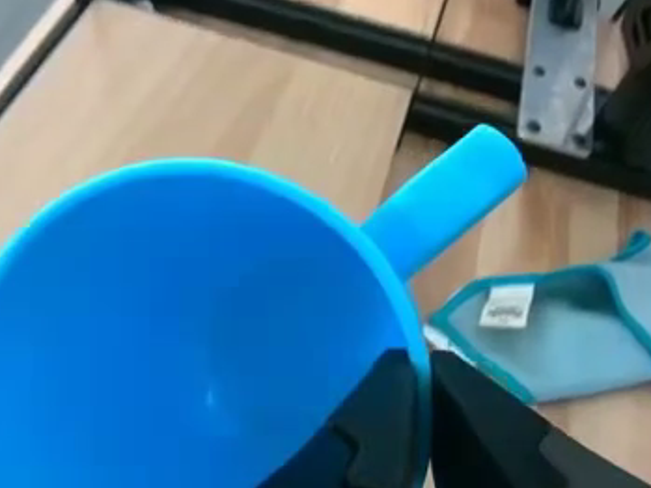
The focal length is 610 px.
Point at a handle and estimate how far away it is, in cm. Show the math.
Pixel: (456, 187)
Edges: (421, 170), (470, 226)
Size in the image = sqrt((470 - 421)**2 + (226 - 170)**2) = 74 px
True size ~ 1.7 cm
Distance from the camera = focal length * true size / size in the image = 610 * 1.7 / 74 = 14.0 cm
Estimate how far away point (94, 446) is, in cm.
12.8
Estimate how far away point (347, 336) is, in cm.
13.9
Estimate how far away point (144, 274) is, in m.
0.132
